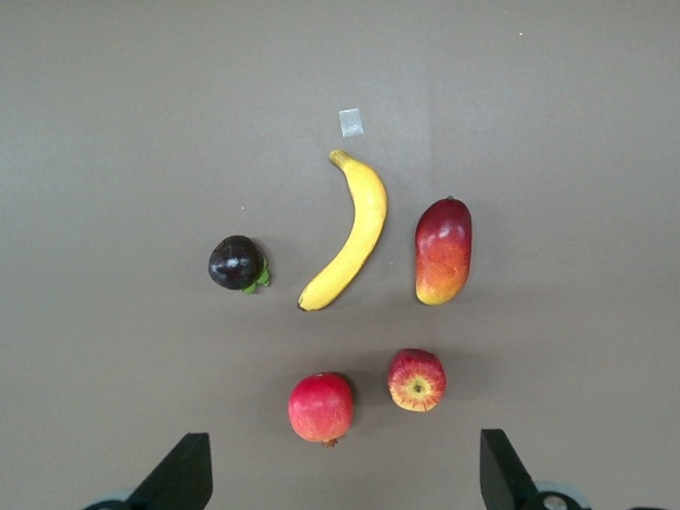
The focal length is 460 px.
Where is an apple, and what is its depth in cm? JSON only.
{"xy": [416, 381], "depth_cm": 51.3}
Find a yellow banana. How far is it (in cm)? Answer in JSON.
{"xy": [330, 282], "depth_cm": 52.2}
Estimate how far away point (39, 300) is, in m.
0.567
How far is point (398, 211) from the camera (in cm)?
54.3
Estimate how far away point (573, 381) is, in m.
0.568
